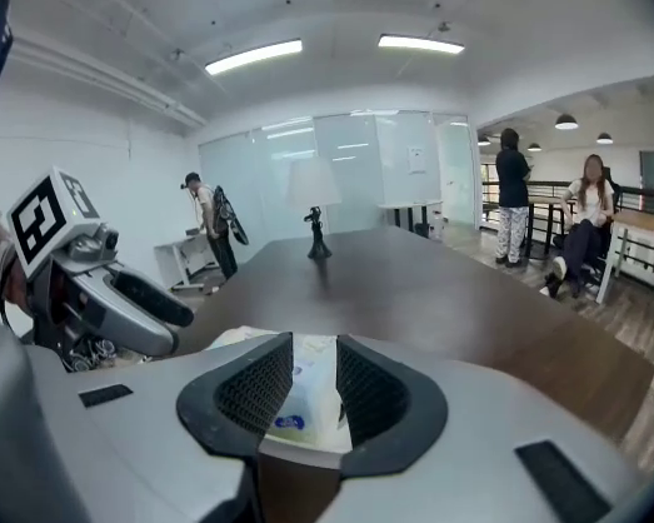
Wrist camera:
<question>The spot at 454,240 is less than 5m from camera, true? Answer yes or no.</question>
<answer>yes</answer>
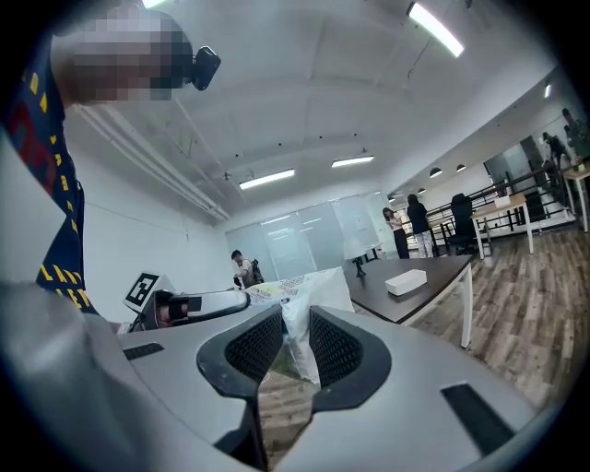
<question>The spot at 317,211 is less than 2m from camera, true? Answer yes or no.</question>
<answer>no</answer>
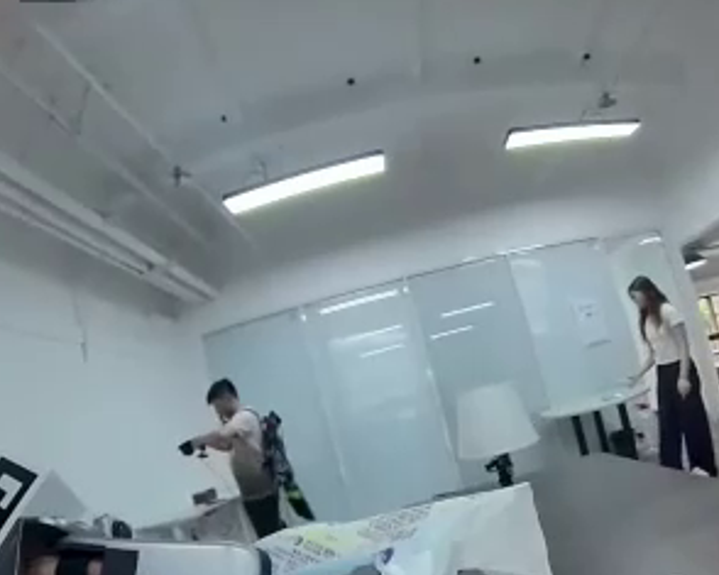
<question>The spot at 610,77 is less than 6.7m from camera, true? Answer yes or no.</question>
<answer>yes</answer>
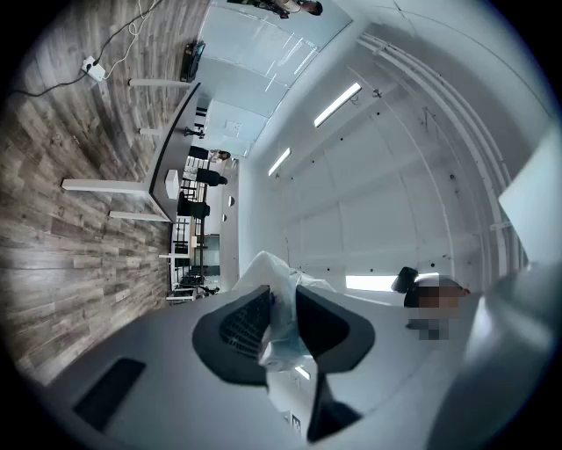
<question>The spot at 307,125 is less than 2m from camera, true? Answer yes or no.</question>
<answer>no</answer>
